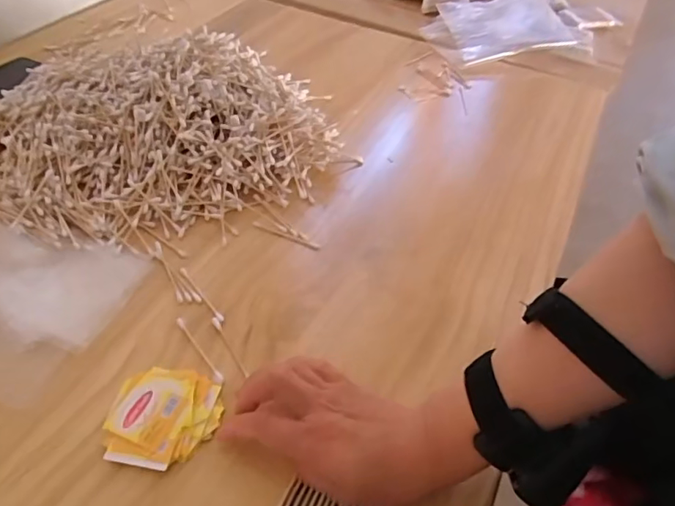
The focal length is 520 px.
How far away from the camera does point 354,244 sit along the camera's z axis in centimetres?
50.0

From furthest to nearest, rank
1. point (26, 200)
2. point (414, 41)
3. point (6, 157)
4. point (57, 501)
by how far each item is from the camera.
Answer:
point (414, 41) > point (6, 157) > point (26, 200) > point (57, 501)

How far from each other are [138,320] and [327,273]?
164 millimetres

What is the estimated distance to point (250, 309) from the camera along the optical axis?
0.442 meters

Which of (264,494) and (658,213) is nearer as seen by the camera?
(658,213)

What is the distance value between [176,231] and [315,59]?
0.405m

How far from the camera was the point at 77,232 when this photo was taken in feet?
1.615

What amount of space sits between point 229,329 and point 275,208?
0.153 meters

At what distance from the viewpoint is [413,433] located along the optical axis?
32.9 centimetres

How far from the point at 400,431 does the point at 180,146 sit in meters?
0.371

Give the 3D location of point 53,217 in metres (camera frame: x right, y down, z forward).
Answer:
(-0.272, -0.034, 0.501)

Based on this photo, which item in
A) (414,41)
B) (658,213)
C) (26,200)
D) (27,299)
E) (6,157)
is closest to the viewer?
(658,213)

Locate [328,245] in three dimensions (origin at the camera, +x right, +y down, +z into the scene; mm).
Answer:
(-8, -7, 496)

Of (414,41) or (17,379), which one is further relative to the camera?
(414,41)

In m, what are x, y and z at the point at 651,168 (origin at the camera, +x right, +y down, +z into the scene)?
(0.154, -0.042, 0.253)

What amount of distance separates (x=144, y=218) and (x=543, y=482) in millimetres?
404

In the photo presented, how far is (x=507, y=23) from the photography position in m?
0.823

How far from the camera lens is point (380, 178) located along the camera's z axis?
582mm

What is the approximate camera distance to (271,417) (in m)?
0.334

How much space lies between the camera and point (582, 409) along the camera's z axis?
0.935 ft

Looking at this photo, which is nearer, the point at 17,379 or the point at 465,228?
the point at 17,379

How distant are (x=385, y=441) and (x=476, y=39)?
2.184 feet

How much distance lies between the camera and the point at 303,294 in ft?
1.501
